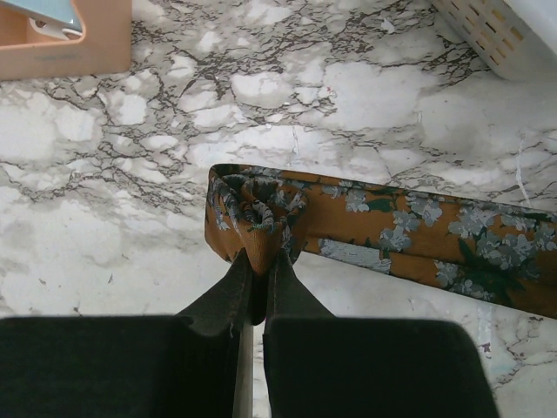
point <313, 147> depth from viewpoint (cm): 21
point <527, 253> depth from viewpoint (cm): 18
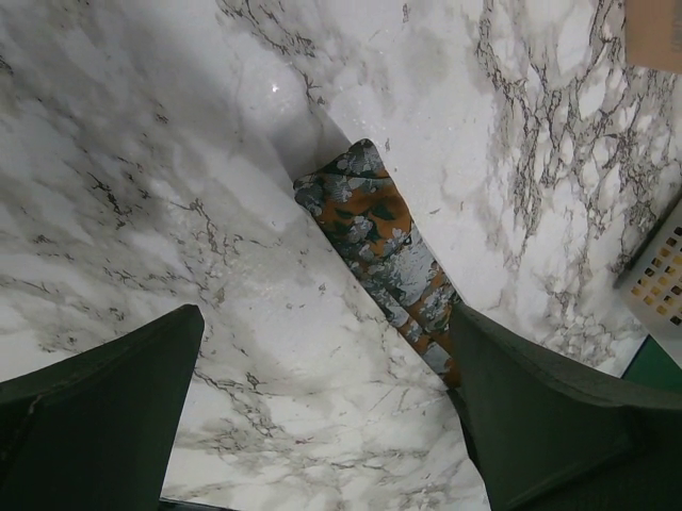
point <508, 444> depth from viewpoint (cm): 10
point <493, 38> depth from viewpoint (cm): 19
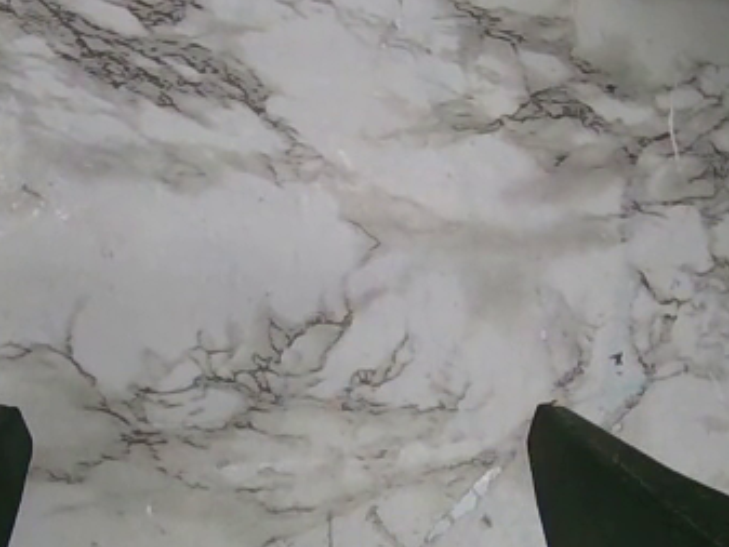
point <195, 381> depth from viewpoint (cm): 27
point <647, 418> depth from viewpoint (cm): 36
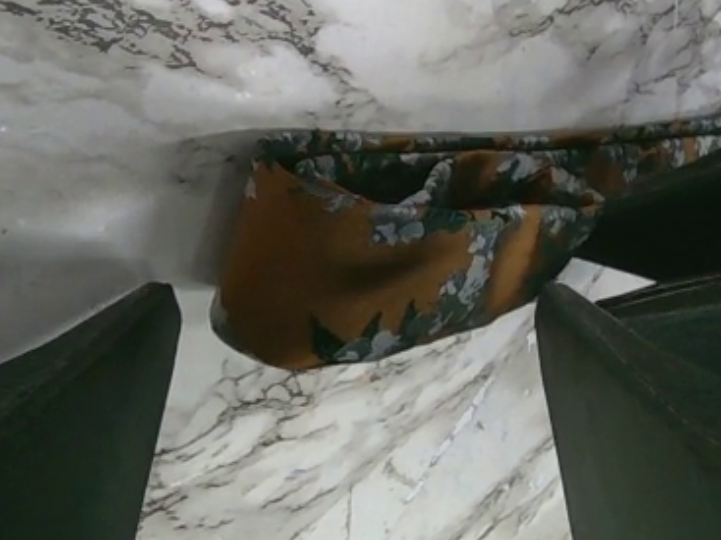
point <541, 30> depth from viewpoint (cm): 22
point <688, 434> depth from viewpoint (cm): 8
